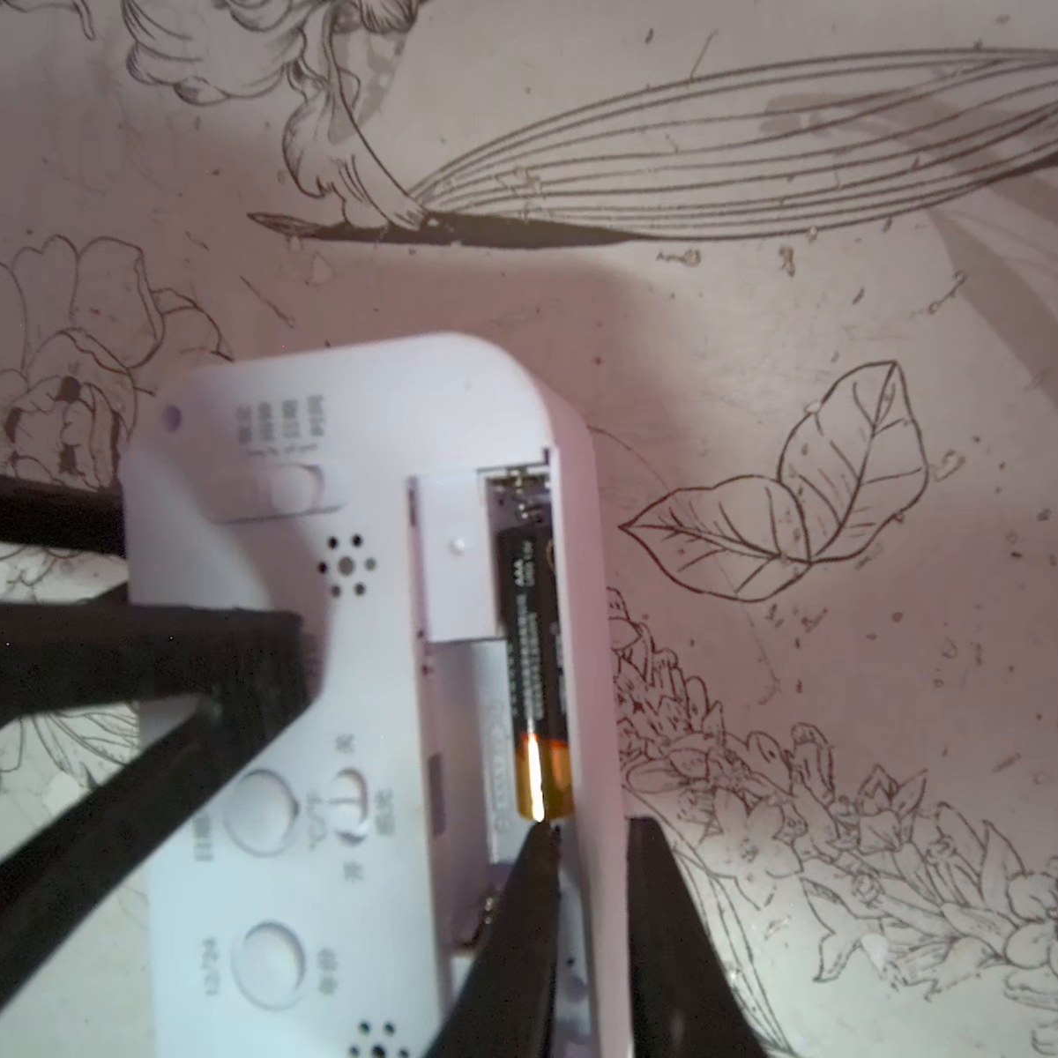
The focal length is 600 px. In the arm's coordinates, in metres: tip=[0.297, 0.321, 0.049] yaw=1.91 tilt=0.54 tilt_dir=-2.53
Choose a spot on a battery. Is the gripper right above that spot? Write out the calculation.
Battery: at (520, 541)
Where the gripper would land: (594, 857)
Gap right in the image: about -0.011 m
Gap up in the image: about 0.046 m
Image right, in the arm's axes = (cos(yaw), sin(yaw)) = (cos(1.91), sin(1.91)) = (-0.333, 0.943)
Image up, in the arm's axes = (-sin(yaw), cos(yaw)) = (-0.943, -0.333)
Move = gap right * image right + gap up * image up = -0.011 * (-0.333, 0.943) + 0.046 * (-0.943, -0.333) = (-0.040, -0.026) m
Goal = tip + move = (0.297, 0.321) + (-0.040, -0.026) = (0.257, 0.295) m
Distance to move = sqrt((-0.040)^2 + (-0.026)^2) = 0.048 m
Lined up (within 0.02 m)? 0.048 >= 0.02, so no
